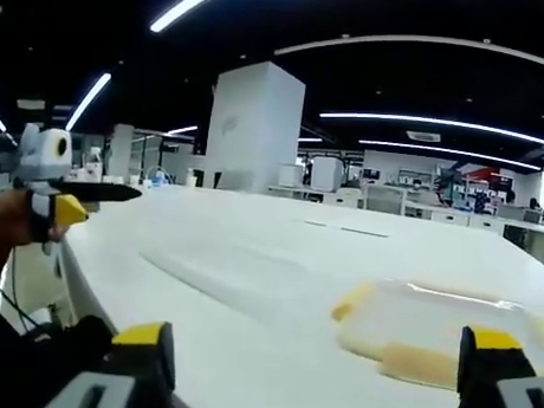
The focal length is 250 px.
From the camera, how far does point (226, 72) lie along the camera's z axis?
146.31 inches

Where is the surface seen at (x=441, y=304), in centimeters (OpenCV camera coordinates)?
(18.3, 11.0, 21.0)

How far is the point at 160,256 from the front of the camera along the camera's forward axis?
1.101ft

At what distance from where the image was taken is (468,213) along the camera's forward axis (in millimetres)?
1916

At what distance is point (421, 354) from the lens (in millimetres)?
122

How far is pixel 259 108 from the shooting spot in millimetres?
3332

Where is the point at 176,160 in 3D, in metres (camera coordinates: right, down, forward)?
(-2.268, -1.040, 5.549)

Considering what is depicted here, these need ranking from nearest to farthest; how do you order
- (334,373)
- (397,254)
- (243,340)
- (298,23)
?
(334,373)
(243,340)
(397,254)
(298,23)

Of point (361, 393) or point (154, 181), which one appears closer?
point (361, 393)

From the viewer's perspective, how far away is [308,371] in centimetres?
13.5

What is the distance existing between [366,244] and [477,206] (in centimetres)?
298.6

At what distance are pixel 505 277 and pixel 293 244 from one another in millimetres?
408

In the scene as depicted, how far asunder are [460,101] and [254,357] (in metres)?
4.687

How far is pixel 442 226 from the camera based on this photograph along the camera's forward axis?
0.827 metres

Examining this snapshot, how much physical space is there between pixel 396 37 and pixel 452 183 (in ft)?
11.848

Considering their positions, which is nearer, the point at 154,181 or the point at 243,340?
the point at 243,340

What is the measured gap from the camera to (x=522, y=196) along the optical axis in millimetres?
3461

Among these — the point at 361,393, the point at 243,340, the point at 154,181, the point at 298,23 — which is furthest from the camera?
the point at 298,23

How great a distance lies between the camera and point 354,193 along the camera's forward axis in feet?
8.706

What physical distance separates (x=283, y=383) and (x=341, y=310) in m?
0.099

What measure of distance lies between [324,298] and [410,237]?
47.0cm

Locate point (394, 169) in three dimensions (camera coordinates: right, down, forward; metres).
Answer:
(2.540, -0.758, 4.764)

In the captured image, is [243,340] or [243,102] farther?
[243,102]
